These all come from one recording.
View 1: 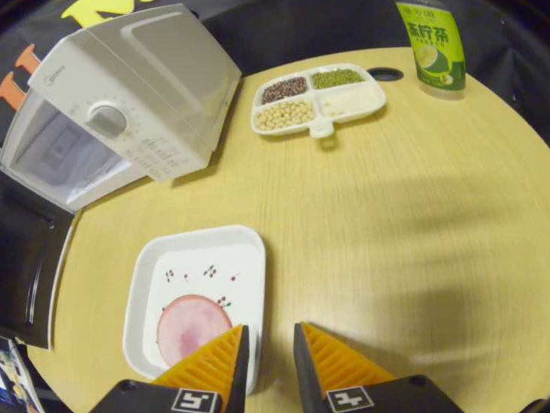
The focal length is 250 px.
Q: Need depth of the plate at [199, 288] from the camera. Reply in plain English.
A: Along the camera's viewing axis, the plate at [199, 288] is 7.3 inches out.
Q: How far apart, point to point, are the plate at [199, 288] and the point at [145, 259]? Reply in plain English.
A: The 3D distance between the plate at [199, 288] and the point at [145, 259] comes to 3.1 inches.
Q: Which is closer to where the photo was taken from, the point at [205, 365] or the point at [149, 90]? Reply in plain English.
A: Looking at the point at [205, 365] and the point at [149, 90], the camera sits closer to the point at [205, 365].
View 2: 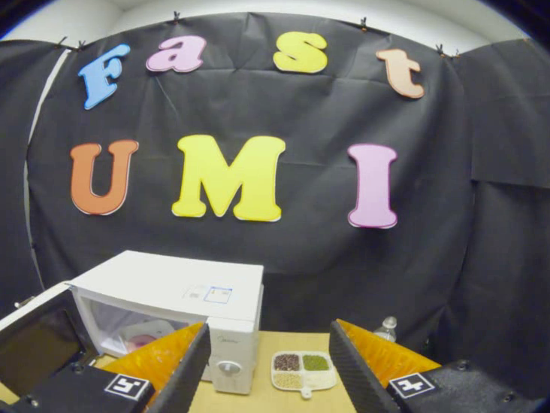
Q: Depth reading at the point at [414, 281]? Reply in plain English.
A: The distance from the camera to the point at [414, 281] comes out to 30.5 inches.
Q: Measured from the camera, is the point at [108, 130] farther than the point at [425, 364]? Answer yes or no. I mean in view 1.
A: yes
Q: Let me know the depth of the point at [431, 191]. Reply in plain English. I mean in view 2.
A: The distance from the camera to the point at [431, 191] is 29.5 inches.
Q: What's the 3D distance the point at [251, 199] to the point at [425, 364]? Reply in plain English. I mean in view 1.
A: The estimated distance from the point at [425, 364] to the point at [251, 199] is 8.4 inches.
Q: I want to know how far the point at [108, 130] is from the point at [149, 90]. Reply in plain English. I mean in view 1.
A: The vector from the point at [108, 130] to the point at [149, 90] has a length of 2.4 inches.
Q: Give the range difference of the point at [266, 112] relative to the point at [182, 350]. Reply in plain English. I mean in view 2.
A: Depth-wise, the point at [266, 112] exceeds the point at [182, 350] by 26.0 inches.
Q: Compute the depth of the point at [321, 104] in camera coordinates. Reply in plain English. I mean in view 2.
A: From where the picture was taken, the point at [321, 104] is about 29.6 inches away.
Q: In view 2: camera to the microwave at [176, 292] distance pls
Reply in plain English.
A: Relative to the camera, the microwave at [176, 292] sits at a depth of 16.6 inches.
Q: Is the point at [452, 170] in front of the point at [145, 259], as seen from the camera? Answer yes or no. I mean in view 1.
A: yes
